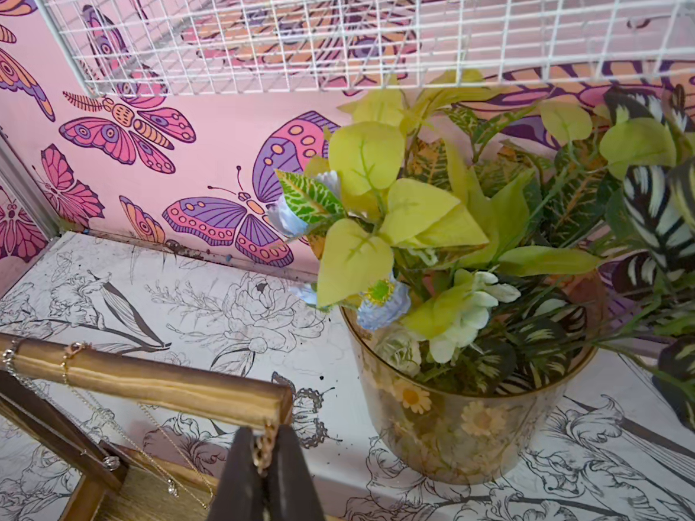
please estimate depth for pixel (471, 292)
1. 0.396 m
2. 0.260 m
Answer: 2.
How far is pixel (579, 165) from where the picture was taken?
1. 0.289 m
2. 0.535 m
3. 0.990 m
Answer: 1.
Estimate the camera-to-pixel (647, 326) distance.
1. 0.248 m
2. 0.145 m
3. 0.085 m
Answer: 1.
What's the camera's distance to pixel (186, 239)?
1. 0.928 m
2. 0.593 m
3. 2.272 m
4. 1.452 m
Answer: 2.
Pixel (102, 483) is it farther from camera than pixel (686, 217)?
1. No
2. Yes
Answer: 2.
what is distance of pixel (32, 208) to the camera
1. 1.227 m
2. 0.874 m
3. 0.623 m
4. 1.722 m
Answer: 3.
